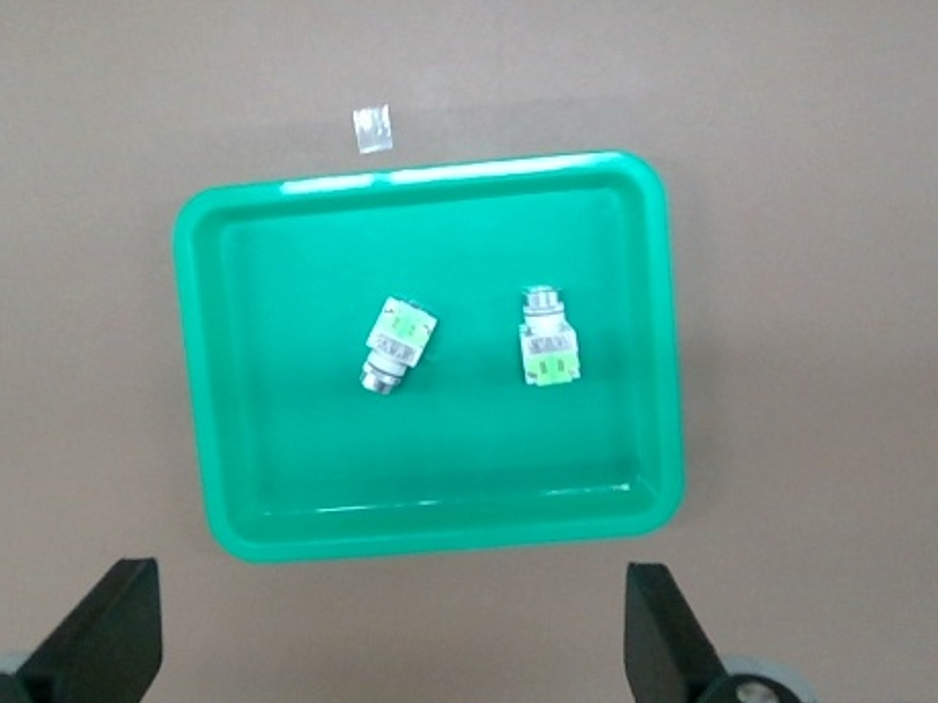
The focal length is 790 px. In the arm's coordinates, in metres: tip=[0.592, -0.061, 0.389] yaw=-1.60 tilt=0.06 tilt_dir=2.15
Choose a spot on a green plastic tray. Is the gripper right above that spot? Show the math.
Green plastic tray: at (323, 466)
Where the gripper would land: (457, 299)
Error right in the image ≈ -0.101 m
Error up in the image ≈ -0.124 m
Image right, in the arm's axes = (cos(yaw), sin(yaw)) = (cos(-1.60), sin(-1.60)) = (-0.029, -1.000)
Image up, in the arm's axes = (-sin(yaw), cos(yaw)) = (1.000, -0.029)
Move = error right * image right + error up * image up = -0.101 * (-0.029, -1.000) + (-0.124) * (1.000, -0.029) = (-0.121, 0.105) m
New position = tip + move = (0.592, -0.061) + (-0.121, 0.105) = (0.471, 0.044) m
Length of the move = sqrt((-0.121)^2 + 0.105^2) = 0.160 m
Lined up (within 0.02 m)? 0.160 >= 0.02, so no
